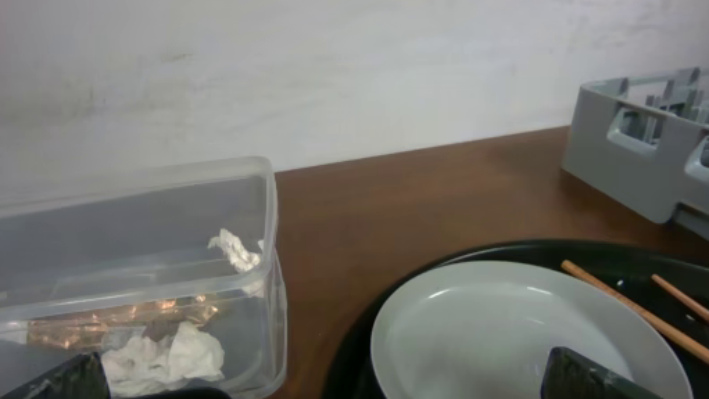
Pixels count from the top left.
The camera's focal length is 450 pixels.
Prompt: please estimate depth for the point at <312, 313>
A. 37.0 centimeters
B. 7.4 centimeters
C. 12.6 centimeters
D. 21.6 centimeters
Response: A. 37.0 centimeters

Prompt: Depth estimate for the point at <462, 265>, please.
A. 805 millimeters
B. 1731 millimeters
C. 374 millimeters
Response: C. 374 millimeters

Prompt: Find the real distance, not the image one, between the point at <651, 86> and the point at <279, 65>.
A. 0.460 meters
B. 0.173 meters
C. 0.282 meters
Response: A. 0.460 meters

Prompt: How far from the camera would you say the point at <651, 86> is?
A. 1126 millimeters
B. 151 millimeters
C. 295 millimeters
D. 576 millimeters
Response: D. 576 millimeters

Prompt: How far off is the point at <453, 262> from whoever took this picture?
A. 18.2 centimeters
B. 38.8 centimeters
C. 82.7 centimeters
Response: B. 38.8 centimeters

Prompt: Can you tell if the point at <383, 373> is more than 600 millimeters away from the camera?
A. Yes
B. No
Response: B. No

